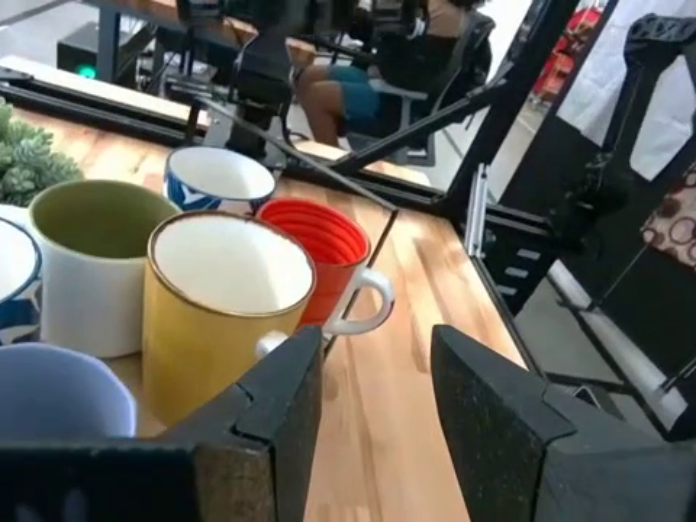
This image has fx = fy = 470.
> How far is the spot at pixel 651,299 away from the spot at pixel 174,342?
(1) 248.1 cm
(2) 119.4 cm
(1) 248.1 cm
> how far away is the spot at pixel 267,329 from the spot at pixel 670,335
(1) 242.5 cm
(2) 1083.8 cm
(3) 512.6 cm
(1) 242.5 cm
> Figure out whether the spot at pixel 174,342 or the spot at pixel 670,335 is nearer the camera.
(1) the spot at pixel 670,335
(2) the spot at pixel 174,342
(2) the spot at pixel 174,342
